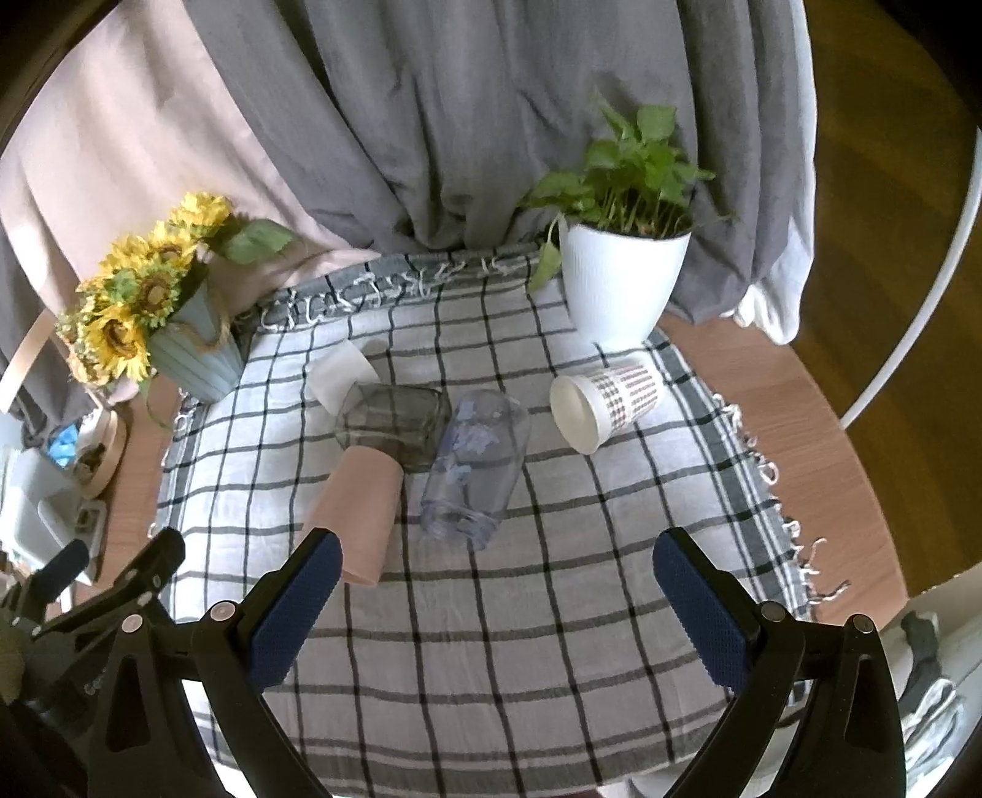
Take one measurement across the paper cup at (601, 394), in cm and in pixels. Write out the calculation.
Actual size ~ 10.4 cm
Opposite edges: (558, 427), (644, 362)
Size in pixels = sqrt((644 - 558)**2 + (427 - 362)**2) = 108 px
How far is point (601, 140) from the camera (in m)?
0.240
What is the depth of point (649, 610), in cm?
26.0
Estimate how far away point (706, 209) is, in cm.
34.9
